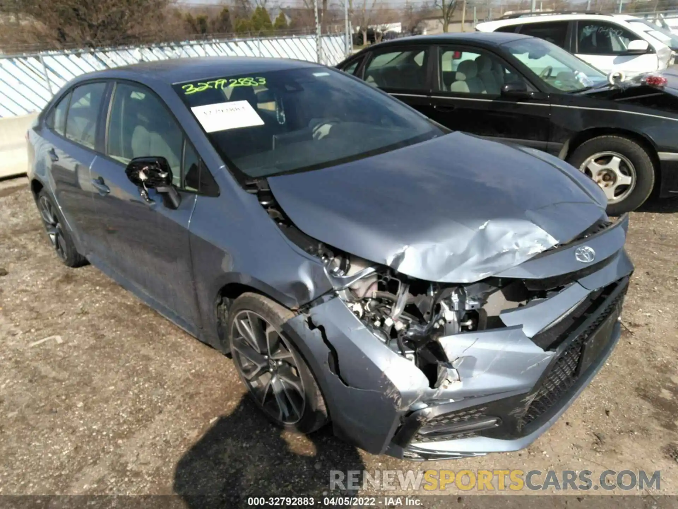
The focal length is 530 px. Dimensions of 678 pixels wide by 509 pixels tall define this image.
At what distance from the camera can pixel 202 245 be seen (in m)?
2.61

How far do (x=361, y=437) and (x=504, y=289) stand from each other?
91 cm

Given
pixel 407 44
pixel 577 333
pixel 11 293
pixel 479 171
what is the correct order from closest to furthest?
pixel 577 333 < pixel 479 171 < pixel 11 293 < pixel 407 44

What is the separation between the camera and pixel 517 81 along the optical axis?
5184mm

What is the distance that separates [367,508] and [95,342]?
2239 mm

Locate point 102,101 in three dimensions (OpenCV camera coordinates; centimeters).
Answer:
(-158, -102, 352)

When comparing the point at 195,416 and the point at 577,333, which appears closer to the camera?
the point at 577,333

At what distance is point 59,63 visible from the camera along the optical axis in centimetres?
1283

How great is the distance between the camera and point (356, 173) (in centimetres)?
265

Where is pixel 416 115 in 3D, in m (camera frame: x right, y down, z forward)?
(0.53, -0.96, 3.63)

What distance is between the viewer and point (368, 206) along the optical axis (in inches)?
92.7

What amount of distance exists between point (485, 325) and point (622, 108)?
356cm

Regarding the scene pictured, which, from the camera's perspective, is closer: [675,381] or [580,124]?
[675,381]

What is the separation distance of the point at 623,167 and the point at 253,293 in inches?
156

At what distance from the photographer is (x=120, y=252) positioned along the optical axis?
3422 millimetres

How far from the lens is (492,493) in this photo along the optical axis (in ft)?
7.54

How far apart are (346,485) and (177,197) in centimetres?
163

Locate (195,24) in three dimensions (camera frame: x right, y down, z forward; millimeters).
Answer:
(-7848, -12610, 28969)

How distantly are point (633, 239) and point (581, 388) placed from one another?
2.64 m

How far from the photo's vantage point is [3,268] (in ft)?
15.5

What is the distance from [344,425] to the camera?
222 centimetres

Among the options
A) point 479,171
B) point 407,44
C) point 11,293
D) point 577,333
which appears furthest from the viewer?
point 407,44

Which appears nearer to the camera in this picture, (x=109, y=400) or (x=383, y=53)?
(x=109, y=400)
